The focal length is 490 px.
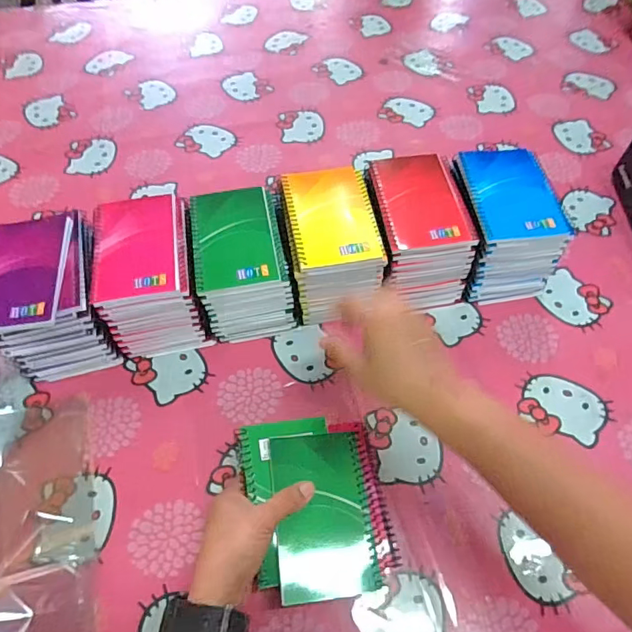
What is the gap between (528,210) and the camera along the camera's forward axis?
50.0cm

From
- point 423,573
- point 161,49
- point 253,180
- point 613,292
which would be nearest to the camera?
point 423,573

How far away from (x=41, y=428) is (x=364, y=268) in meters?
0.37

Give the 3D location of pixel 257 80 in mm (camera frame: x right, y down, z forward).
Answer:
(-99, -399, 822)

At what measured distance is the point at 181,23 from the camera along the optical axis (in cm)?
92.7

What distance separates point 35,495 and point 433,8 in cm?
105.1

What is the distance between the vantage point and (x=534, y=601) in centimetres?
41.6

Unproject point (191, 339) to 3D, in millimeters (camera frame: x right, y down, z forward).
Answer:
(-136, 25, 530)

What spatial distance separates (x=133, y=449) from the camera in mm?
487

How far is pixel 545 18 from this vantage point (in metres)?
0.94

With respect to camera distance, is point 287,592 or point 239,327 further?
point 239,327

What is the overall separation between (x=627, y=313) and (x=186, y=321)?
1.641 feet

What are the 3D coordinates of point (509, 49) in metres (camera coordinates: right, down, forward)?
(0.348, -0.481, 0.876)

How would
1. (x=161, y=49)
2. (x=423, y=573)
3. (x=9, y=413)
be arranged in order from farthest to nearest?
1. (x=161, y=49)
2. (x=9, y=413)
3. (x=423, y=573)

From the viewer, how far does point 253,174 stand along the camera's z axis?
2.290 feet

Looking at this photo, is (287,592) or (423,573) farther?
(423,573)

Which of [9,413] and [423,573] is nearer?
[423,573]

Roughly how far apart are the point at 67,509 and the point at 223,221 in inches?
12.41

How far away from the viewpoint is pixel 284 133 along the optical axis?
29.47 inches

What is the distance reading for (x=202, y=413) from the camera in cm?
50.6

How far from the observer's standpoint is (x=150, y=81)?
0.82 meters

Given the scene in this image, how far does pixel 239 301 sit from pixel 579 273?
0.42 metres

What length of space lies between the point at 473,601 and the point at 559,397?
0.734ft
